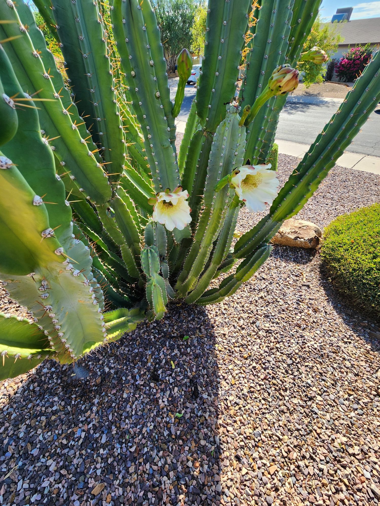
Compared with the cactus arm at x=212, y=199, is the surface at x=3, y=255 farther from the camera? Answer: No.
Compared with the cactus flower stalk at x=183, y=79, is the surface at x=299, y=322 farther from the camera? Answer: Yes.
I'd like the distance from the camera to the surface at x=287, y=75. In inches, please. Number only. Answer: 40.4
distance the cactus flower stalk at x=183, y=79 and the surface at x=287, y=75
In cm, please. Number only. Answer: 38.2
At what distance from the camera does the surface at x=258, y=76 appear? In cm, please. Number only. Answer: 125.7
